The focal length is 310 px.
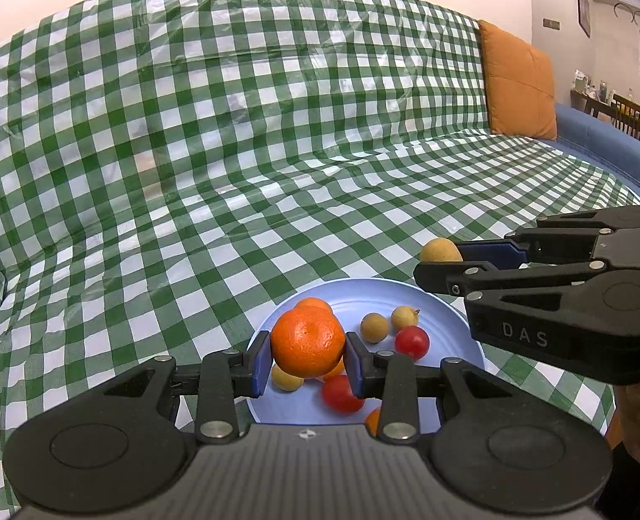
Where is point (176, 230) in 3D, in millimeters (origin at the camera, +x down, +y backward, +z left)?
(-44, -430, 215)

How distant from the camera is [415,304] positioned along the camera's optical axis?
0.980 feet

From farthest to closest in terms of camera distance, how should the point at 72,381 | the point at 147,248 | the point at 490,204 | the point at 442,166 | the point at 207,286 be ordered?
the point at 442,166
the point at 490,204
the point at 147,248
the point at 207,286
the point at 72,381

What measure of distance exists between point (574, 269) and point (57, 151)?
0.61 meters

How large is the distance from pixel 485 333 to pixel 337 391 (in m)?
0.14

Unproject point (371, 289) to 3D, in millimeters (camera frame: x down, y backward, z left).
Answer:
(29, -313, -52)

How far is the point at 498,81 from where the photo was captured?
799 mm

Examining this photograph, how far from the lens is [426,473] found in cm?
4.6

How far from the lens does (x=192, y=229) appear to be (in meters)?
0.43

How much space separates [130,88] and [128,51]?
0.07 metres

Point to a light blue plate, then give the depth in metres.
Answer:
(452, 319), 0.271 metres

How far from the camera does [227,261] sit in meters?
0.38

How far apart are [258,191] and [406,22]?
61.6 centimetres

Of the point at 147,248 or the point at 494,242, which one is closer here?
the point at 494,242

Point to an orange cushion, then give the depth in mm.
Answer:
[518, 81], 793 mm

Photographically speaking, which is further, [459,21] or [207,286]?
[459,21]

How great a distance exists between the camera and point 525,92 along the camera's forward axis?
813 mm

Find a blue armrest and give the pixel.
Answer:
(602, 147)

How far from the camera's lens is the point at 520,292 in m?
0.10

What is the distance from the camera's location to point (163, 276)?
0.35 metres

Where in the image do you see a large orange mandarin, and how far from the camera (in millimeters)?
(307, 343), 137 millimeters

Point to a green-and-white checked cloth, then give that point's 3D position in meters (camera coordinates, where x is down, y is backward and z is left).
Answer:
[276,172], at (-0.166, -0.570, 0.083)
